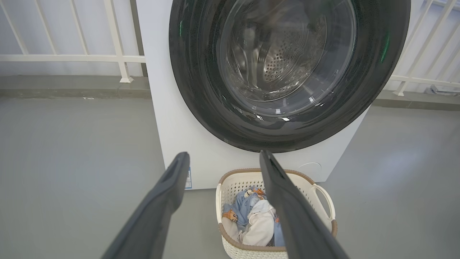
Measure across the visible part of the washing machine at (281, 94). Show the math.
True size ≈ 51.4 cm
Edge pixels: (151, 94), (377, 94)
Size in pixels = 377 - 151 = 226 px
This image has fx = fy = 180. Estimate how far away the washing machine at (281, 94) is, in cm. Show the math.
Distance from the camera = focal length × true size / size in pixels = 180 × 51.4 / 226 = 40.9 cm
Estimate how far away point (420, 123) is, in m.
1.19
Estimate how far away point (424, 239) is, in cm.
51.8
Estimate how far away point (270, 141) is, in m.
0.46
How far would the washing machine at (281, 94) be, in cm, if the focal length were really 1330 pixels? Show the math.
Distance from the camera = focal length × true size / size in pixels = 1330 × 51.4 / 226 = 302.5 cm
